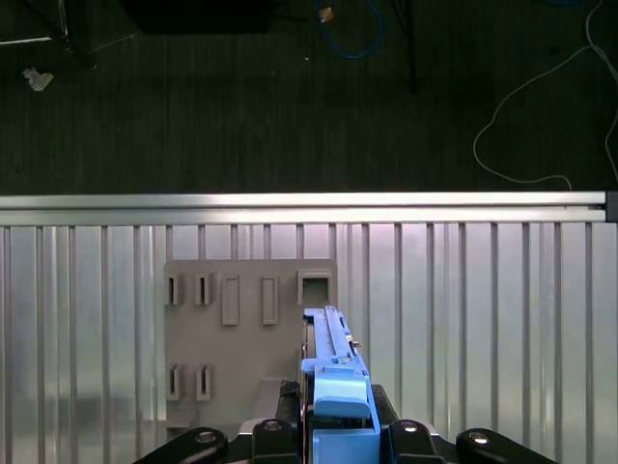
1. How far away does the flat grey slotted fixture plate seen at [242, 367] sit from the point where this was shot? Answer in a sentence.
The distance between the lens and the flat grey slotted fixture plate seen at [242, 367] is 0.5 m.
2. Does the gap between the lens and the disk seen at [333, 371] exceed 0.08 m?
yes
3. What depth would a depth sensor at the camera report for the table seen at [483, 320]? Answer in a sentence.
The table seen at [483, 320] is at a depth of 0.5 m.
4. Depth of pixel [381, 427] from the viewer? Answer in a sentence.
Looking through the camera, pixel [381, 427] is about 0.1 m away.
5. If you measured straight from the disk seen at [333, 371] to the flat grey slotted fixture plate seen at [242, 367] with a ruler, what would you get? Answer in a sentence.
In the real scene, the disk seen at [333, 371] and the flat grey slotted fixture plate seen at [242, 367] are separated by 0.4 m, point to point.
